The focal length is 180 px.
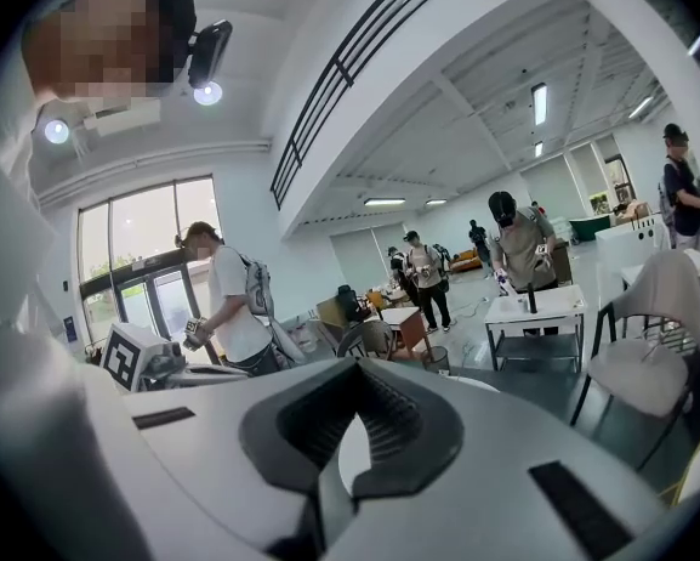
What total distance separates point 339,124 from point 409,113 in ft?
2.729

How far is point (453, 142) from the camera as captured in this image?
7.519 feet

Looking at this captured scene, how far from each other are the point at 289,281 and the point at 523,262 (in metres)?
4.003

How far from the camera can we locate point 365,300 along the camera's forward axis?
4.474 meters

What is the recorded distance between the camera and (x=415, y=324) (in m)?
2.000

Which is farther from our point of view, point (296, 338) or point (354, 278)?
point (354, 278)

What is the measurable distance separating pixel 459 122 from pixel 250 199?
13.994ft

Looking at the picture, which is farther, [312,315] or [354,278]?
[354,278]

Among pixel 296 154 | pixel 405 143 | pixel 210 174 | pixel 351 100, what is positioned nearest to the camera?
pixel 351 100

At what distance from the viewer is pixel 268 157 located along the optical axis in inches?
153.63

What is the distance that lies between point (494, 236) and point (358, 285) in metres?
3.970

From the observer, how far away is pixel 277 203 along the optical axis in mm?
3933

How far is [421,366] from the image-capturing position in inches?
65.07

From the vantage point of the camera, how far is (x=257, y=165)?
3.740 meters

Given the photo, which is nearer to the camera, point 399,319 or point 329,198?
point 399,319

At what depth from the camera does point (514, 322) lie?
942 millimetres

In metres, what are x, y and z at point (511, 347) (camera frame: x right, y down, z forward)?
(1.280, 0.569, 1.117)

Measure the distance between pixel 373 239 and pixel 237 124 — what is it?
15.168 ft

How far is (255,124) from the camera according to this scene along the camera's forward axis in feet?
9.611

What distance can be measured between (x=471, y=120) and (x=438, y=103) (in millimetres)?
518

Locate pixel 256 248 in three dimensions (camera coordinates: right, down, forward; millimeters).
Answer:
(-2031, -674, 3705)

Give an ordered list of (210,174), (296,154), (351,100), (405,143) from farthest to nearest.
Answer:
(210,174), (296,154), (405,143), (351,100)

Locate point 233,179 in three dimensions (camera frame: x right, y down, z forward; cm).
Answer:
(-270.7, -226.1, 345.2)
